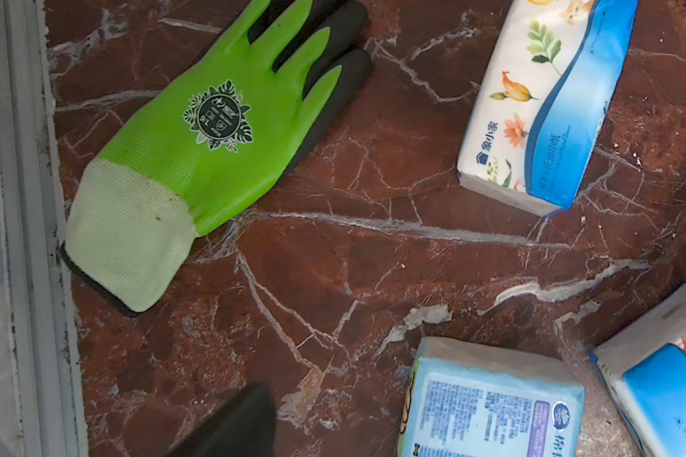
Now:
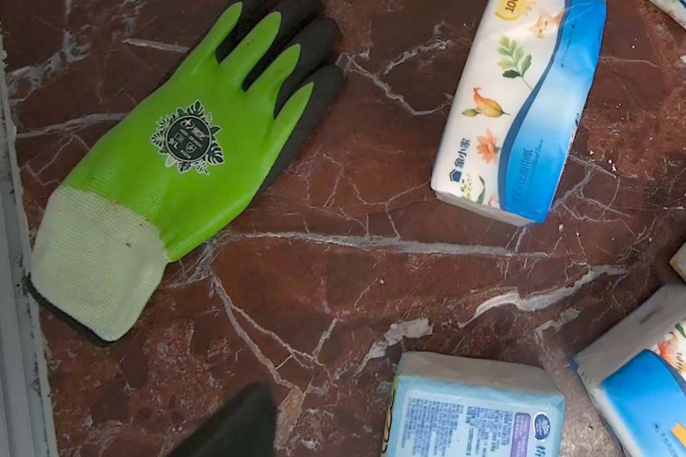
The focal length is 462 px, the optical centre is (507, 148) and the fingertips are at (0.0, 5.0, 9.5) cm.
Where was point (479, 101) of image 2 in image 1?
[507, 85]
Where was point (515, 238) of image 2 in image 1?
[536, 228]
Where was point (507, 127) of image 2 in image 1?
[535, 112]
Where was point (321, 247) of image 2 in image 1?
[344, 229]
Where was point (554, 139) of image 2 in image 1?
[581, 126]
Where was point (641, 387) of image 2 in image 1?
[663, 381]
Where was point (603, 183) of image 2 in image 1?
[627, 177]
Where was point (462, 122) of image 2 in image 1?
[490, 106]
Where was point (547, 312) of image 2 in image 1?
[567, 303]
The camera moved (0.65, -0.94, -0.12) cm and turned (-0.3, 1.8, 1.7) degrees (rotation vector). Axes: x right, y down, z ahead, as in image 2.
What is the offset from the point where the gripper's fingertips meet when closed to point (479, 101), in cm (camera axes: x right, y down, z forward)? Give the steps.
In image 1: (507, 85)
Lens distortion: small
Without the rotation = (507, 85) rotated by (0.3, -1.8, -1.7) degrees = (491, 83)
Disparity in y = 83 - 101 = -18 px
Pixels from centre = 83 - 148 = -65 px
Depth = (focal length · move down - pixels from centre · move ahead) / disparity = (462 · (-0.94) - (-65) · (-0.12)) / (-18) = (-434.28 - 7.8) / (-18) = -442.08 / (-18) = 24.6 cm
Right of the camera ≈ -1.5 cm
Down from the camera ≈ -2.3 cm
Offset = (right, down, depth) - fingertips = (-1.5, -2.3, 24.6) - (0.0, 5.0, 9.5) = (-1.5, -7.3, 15.1) cm
Would closing now pinch that exact spot? no
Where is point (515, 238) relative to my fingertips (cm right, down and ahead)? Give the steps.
In image 1: (536, 228)
Lens distortion: small
Without the rotation = (536, 228) rotated by (0.3, -1.8, -1.7) degrees = (524, 225)
Disparity in y = 225 - 238 = -13 px
Pixels from centre = 225 - 148 = 77 px
Depth = (focal length · move down - pixels from centre · move ahead) / disparity = (462 · (-0.94) - 77 · (-0.12)) / (-13) = (-434.28 - (-9.24)) / (-13) = -425.04 / (-13) = 32.7 cm
Right of the camera ≈ 0.5 cm
Down from the camera ≈ 6.0 cm
Offset = (right, down, depth) - fingertips = (0.5, 6.0, 32.7) - (0.0, 5.0, 9.5) = (0.5, 1.0, 23.2) cm
Would closing now pinch that exact spot? no
